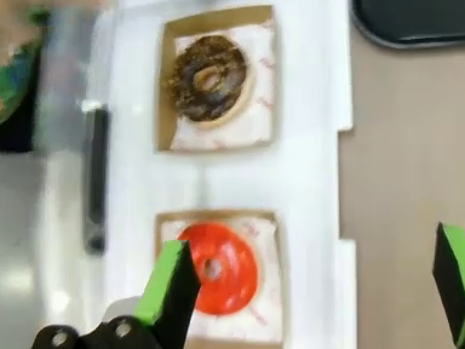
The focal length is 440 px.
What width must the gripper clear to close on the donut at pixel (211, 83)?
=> 9 centimetres
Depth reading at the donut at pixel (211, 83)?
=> 44 centimetres
